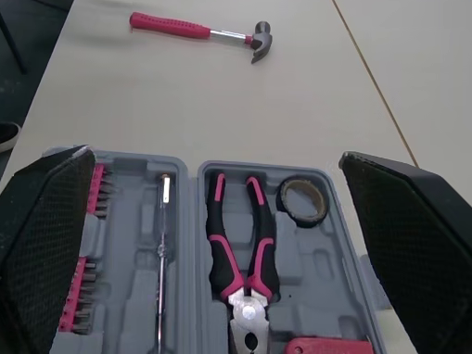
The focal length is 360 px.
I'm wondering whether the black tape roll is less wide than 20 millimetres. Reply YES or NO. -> NO.
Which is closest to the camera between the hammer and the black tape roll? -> black tape roll
